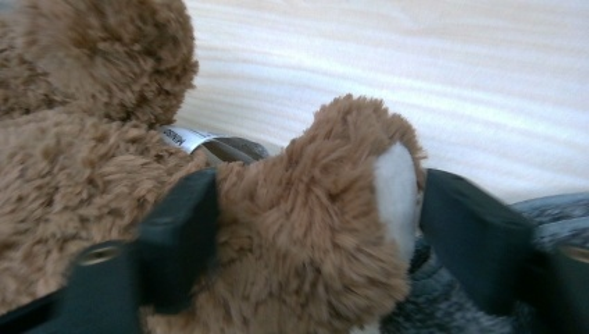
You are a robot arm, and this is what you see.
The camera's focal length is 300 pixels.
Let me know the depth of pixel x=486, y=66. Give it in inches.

7.1 inches.

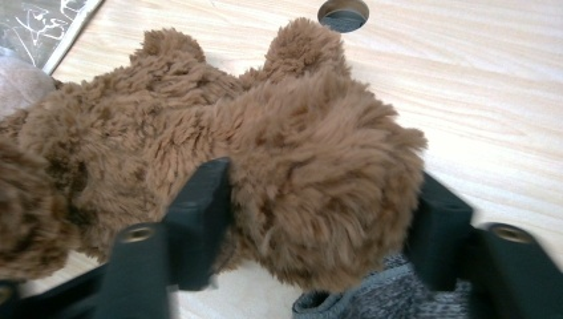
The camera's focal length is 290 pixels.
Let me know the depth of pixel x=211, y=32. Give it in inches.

11.9 inches.

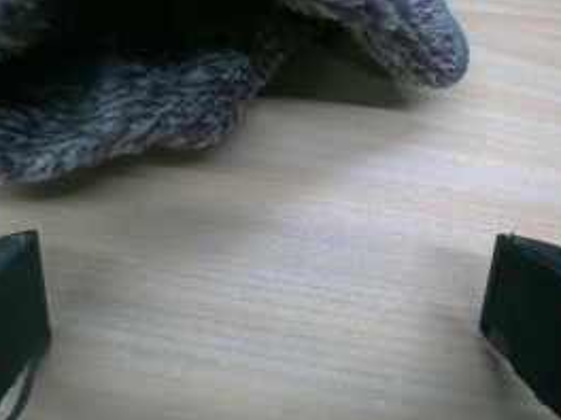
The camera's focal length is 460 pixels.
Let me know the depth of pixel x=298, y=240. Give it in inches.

4.3 inches.

